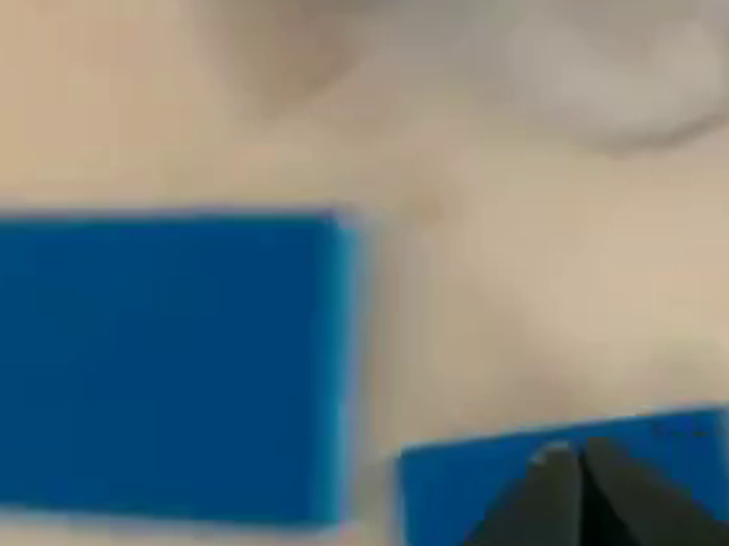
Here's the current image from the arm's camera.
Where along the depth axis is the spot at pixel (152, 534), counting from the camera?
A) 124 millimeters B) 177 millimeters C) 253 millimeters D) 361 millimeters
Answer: B
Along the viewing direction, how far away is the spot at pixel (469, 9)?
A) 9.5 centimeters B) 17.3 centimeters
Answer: B
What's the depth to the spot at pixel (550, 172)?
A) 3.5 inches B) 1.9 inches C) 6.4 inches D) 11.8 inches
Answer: C
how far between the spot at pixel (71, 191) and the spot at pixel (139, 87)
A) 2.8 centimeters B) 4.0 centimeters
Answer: A
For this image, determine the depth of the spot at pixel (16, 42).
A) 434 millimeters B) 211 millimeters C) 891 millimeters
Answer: B
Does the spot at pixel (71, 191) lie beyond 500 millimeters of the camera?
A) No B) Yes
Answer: A
